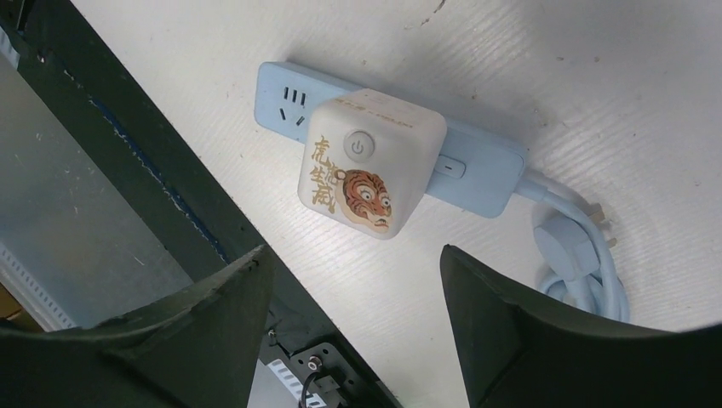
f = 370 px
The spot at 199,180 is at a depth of 0.333 m.
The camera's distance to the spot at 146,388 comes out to 0.060 m.
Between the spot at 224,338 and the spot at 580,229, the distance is 0.185 m.
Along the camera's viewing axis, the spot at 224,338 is 0.093 m out.
